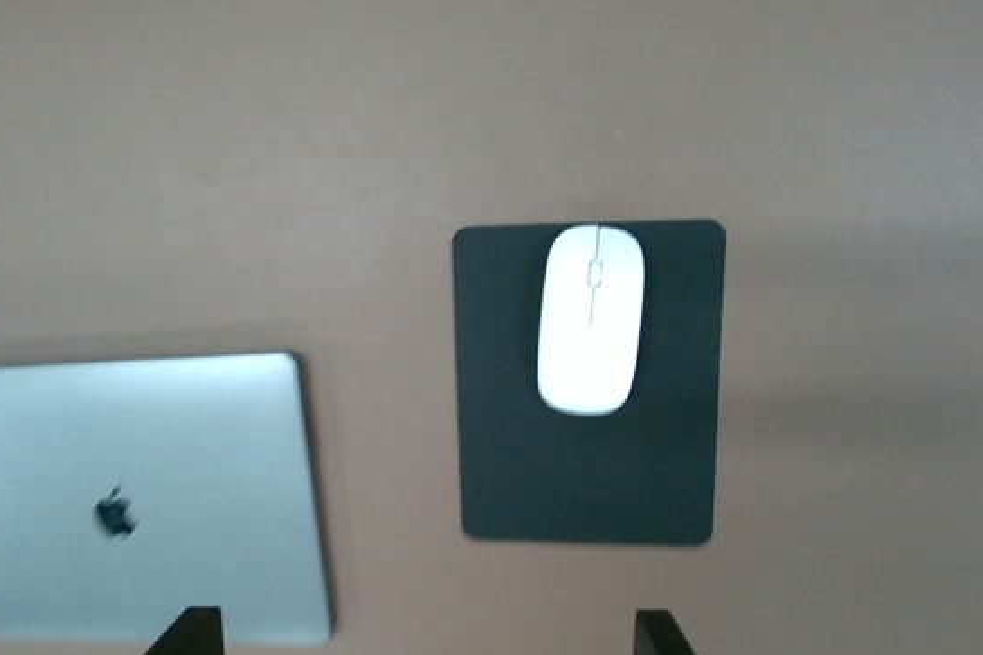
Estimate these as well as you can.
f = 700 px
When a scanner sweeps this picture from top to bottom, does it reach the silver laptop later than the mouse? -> yes
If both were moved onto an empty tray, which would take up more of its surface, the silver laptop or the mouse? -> the silver laptop
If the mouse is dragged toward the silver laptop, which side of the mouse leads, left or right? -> left
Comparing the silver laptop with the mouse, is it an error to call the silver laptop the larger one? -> no
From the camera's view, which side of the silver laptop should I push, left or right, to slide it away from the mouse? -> right
